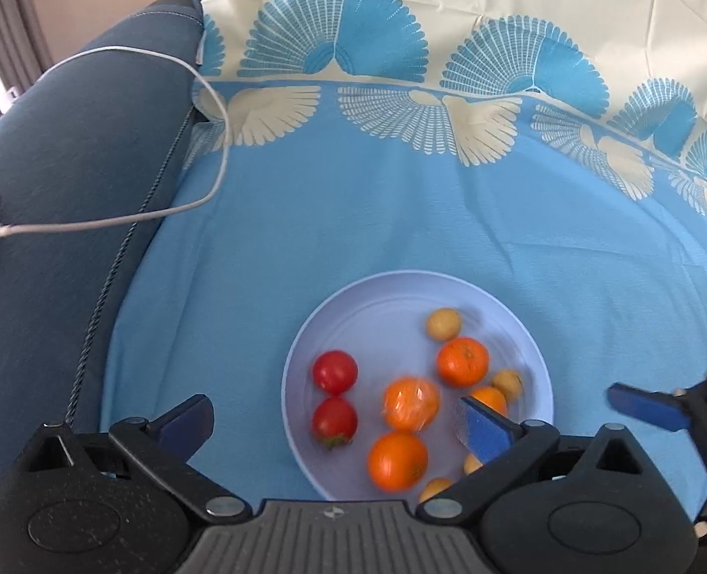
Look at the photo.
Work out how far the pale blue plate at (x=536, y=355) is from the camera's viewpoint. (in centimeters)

About 25.6 cm

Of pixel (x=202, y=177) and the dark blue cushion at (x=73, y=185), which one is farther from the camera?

Pixel (x=202, y=177)

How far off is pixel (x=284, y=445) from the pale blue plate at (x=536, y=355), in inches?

About 7.7 in

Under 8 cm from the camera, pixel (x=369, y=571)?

Yes

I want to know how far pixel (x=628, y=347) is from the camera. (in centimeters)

About 28.9 cm

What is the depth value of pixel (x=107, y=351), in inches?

About 9.6 in

